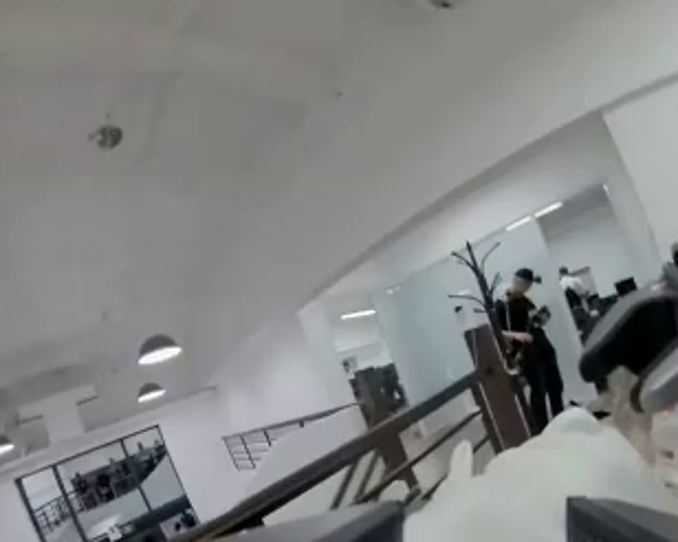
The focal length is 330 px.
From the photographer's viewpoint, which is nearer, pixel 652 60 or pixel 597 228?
pixel 652 60

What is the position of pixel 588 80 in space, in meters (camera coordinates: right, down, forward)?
(1.126, -1.063, 1.302)

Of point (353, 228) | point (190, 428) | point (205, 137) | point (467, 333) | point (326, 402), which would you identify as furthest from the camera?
point (190, 428)

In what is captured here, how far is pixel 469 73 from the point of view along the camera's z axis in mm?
1865

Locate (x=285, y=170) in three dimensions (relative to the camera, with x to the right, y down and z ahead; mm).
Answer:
(-544, -963, 3461)

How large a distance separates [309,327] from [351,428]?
4.842 ft

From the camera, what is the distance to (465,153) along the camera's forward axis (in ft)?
6.25

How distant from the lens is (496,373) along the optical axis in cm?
187.8

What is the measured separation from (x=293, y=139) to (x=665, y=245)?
316.2 cm

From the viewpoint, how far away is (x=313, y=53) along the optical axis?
2.52 m

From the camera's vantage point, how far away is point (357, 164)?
2655mm

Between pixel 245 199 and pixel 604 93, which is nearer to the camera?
pixel 604 93

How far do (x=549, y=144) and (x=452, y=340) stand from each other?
3.15 metres

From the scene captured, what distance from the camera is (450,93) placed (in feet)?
6.50

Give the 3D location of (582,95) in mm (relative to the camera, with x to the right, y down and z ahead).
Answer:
(1107, -977, 1333)

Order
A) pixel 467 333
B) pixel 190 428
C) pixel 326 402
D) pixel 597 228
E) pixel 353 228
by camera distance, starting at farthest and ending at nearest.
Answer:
1. pixel 190 428
2. pixel 597 228
3. pixel 326 402
4. pixel 353 228
5. pixel 467 333

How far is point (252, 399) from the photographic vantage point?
547.1cm

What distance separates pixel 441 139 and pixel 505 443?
204.4cm

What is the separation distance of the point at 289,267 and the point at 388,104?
70.16 inches

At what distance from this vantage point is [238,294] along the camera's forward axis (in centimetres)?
456.5

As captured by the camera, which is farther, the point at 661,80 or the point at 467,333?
the point at 467,333

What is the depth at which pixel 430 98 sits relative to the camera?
6.898ft

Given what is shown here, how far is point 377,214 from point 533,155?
3.837 feet
